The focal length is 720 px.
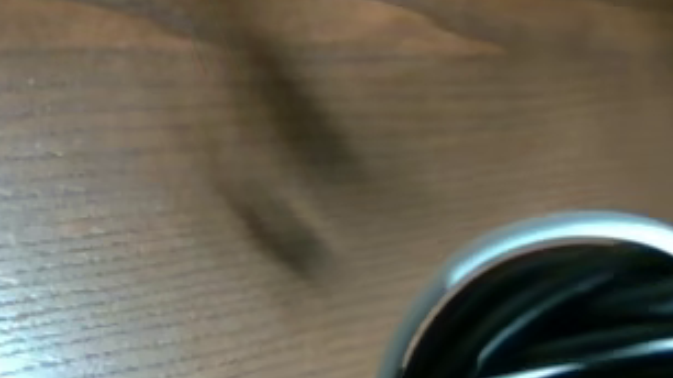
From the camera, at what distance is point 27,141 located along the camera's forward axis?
0.170m

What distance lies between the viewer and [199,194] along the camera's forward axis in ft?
0.644

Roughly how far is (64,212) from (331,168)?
0.253 ft

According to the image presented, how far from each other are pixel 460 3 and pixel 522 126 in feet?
0.173

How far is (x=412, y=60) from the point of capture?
221 millimetres

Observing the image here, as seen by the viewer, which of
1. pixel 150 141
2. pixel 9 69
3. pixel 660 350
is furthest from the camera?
pixel 150 141

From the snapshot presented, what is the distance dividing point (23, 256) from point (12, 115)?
35 mm

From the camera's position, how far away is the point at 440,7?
222mm

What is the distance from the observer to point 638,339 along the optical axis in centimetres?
10.8

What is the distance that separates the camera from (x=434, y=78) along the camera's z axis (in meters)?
0.227

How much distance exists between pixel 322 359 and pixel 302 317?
1.8 centimetres

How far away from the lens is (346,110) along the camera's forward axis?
214 millimetres

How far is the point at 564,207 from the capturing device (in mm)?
276

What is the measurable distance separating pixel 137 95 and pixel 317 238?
0.234 ft

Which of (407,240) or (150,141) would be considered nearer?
(150,141)

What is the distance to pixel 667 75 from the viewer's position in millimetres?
287

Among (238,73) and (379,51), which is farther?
(379,51)

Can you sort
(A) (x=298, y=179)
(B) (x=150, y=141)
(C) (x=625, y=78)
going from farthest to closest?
(C) (x=625, y=78), (A) (x=298, y=179), (B) (x=150, y=141)

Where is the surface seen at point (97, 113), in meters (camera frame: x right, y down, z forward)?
(-0.059, -0.019, 0.177)

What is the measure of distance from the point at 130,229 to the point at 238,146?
3.7 centimetres

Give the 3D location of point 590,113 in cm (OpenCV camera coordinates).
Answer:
(9.6, -2.9, 27.0)

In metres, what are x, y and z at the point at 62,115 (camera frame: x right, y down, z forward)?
(-0.066, -0.018, 0.173)

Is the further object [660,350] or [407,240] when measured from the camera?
[407,240]
